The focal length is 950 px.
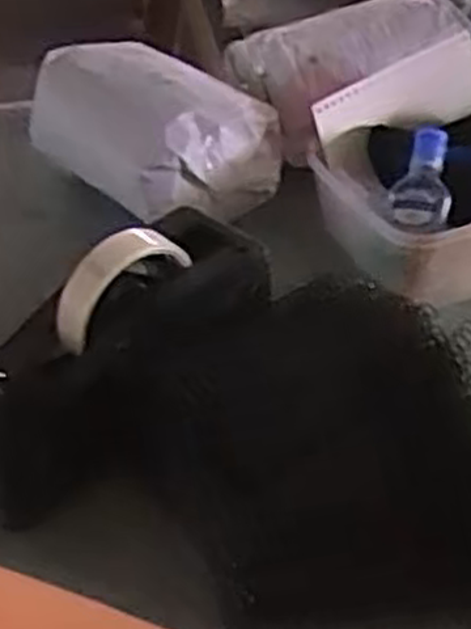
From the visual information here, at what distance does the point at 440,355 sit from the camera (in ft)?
1.65

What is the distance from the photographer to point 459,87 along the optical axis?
29.37 inches

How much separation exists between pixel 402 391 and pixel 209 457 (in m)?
0.11

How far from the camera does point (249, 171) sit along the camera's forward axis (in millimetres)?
746

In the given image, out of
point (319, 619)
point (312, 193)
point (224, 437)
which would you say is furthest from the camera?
point (312, 193)

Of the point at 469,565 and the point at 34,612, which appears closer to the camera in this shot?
the point at 34,612

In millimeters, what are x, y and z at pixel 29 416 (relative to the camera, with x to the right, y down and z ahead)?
(-110, 55, 509)

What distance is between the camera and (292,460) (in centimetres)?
51.0

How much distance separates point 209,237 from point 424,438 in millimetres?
176

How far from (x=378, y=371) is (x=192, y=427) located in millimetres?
105

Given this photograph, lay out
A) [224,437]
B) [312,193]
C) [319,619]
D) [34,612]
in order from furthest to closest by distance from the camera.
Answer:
1. [312,193]
2. [224,437]
3. [319,619]
4. [34,612]

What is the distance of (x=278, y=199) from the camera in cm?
73.4

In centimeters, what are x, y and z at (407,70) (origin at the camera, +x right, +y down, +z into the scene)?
(13.1, -18.4, 73.1)

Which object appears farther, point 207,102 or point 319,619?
point 207,102

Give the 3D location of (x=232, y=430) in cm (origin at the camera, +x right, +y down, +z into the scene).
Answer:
(-0.2, 6.4, 51.6)

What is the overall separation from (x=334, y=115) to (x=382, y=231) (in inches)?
4.84

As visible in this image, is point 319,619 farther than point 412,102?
No

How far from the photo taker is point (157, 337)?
0.53 m

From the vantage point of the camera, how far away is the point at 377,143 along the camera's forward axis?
0.73m

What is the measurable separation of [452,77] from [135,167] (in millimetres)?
254

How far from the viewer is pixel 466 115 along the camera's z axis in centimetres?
75.7

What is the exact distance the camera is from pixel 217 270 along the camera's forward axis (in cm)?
55.2

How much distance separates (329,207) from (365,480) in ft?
0.85
